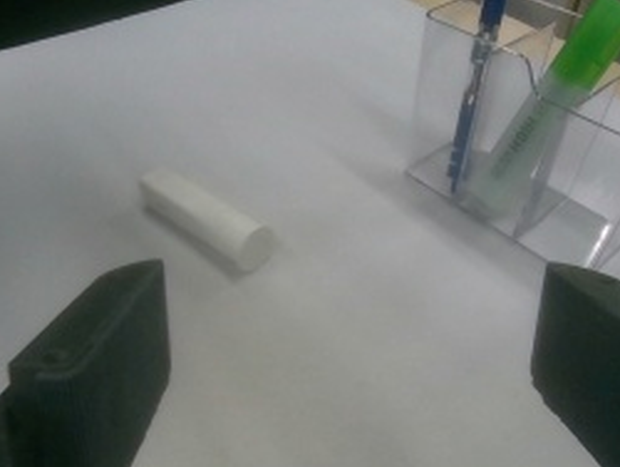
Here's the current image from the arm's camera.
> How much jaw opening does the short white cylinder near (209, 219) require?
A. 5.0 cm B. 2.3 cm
B
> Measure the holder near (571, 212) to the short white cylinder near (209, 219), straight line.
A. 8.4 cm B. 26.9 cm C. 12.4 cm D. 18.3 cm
D
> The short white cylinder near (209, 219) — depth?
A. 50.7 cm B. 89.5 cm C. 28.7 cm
C
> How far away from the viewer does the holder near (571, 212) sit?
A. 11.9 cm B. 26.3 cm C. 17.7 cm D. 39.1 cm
B
